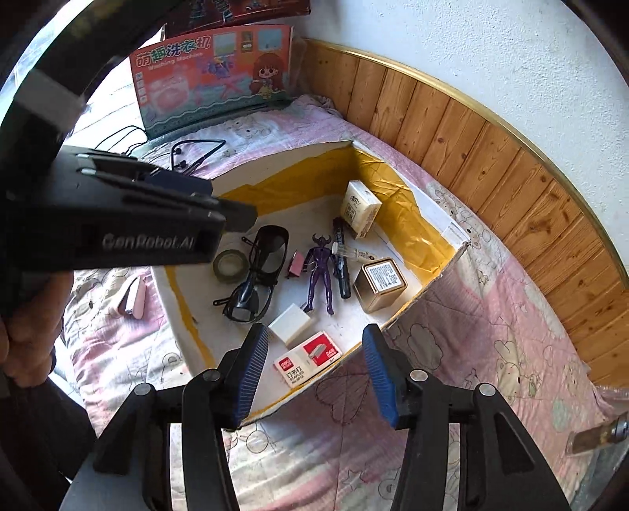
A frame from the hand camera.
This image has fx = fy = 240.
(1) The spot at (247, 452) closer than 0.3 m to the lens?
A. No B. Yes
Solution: B
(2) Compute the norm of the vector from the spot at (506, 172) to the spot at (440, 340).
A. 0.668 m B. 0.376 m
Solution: B
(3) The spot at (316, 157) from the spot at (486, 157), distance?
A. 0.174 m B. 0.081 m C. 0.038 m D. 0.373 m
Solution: D
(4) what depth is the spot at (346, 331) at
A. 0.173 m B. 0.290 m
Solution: B
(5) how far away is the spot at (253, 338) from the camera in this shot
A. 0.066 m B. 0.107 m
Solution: B
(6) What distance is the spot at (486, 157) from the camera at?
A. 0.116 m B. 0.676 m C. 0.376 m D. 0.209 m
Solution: C
